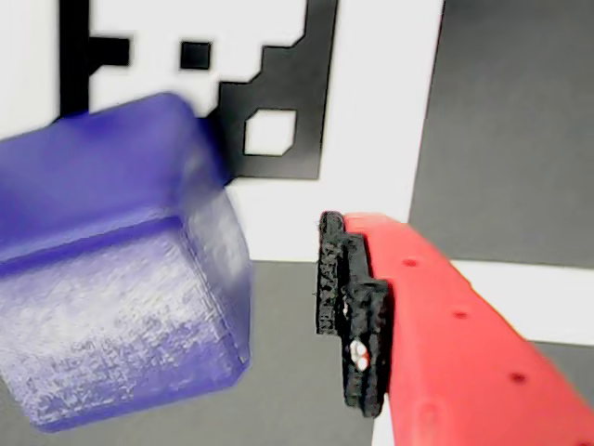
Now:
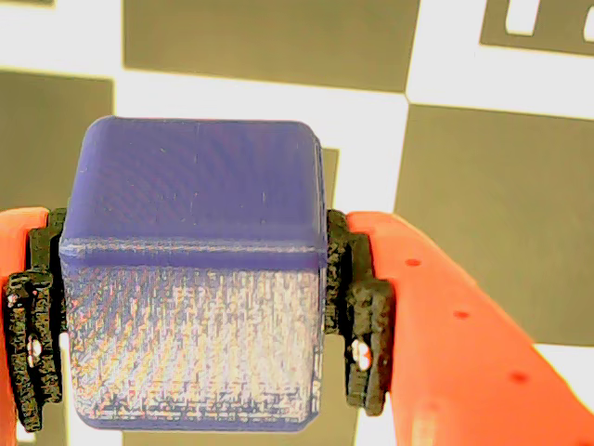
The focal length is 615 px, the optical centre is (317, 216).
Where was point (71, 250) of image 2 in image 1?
out of view
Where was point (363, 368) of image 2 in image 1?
moved
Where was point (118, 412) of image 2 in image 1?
moved
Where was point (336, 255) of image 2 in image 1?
moved
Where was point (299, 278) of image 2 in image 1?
moved
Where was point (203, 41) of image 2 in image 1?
out of view
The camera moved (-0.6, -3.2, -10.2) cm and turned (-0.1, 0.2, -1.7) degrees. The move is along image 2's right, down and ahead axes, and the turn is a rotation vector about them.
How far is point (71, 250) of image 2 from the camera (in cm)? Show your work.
In image 1: out of view, so can't triangulate
Depth by eye ≈ 10.1 cm
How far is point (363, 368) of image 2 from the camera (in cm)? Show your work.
In image 1: it moved, so can't triangulate
Depth by eye ≈ 10.3 cm
